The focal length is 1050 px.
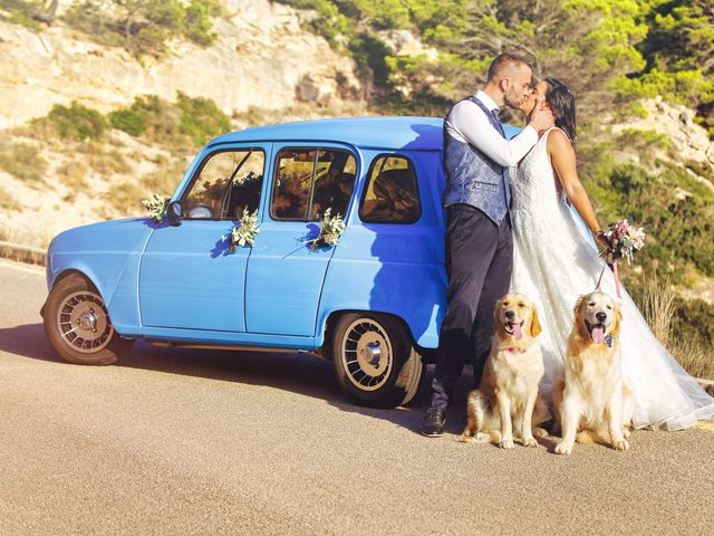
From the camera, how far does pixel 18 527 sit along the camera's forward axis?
15.6 ft

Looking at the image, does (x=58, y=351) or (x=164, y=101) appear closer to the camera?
(x=58, y=351)

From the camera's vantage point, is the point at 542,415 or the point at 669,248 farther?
the point at 669,248

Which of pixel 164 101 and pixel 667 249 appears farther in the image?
pixel 164 101

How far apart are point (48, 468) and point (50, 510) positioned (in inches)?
30.3

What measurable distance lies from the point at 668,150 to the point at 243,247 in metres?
39.6

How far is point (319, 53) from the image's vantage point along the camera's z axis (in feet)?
189

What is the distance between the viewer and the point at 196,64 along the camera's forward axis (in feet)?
168

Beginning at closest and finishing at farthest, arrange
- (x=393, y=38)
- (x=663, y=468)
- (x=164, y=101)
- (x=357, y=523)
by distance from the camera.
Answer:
(x=357, y=523) < (x=663, y=468) < (x=164, y=101) < (x=393, y=38)

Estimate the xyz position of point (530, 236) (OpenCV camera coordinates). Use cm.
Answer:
(120, -22, 728)

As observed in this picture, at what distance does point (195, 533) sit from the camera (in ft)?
15.4

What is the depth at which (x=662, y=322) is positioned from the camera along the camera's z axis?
10188 millimetres

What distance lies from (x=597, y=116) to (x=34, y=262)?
29.0 m

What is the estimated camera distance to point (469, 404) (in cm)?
655

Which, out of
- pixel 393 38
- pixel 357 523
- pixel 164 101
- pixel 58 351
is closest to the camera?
pixel 357 523

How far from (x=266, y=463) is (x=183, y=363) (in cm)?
348

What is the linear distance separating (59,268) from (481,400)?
4.18m

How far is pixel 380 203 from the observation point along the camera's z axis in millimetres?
7488

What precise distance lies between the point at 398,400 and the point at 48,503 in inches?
112

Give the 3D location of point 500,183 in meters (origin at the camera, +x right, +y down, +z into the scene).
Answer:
(0.95, -0.56, 6.96)

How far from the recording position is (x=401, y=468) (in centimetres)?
586

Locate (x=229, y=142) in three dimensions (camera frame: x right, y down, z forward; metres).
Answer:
(-1.01, -0.99, 8.34)

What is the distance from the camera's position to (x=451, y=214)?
270 inches
